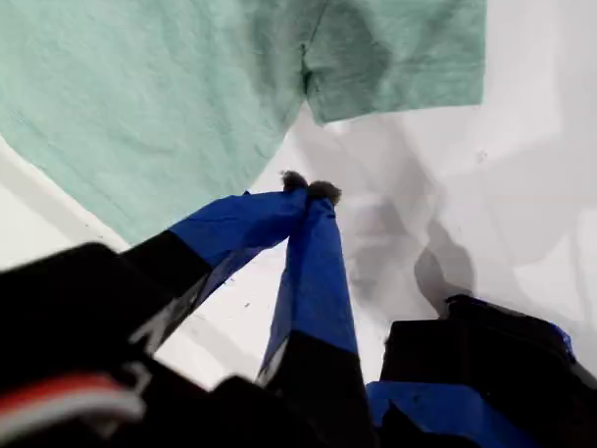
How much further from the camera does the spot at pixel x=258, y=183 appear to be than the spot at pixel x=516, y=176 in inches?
2
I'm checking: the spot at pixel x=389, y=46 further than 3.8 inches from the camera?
Yes
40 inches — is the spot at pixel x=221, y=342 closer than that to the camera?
Yes
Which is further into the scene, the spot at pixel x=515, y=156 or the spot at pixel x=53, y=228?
spot at pixel x=53, y=228
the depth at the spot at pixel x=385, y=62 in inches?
9
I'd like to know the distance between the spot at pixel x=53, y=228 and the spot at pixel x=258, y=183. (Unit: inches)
8
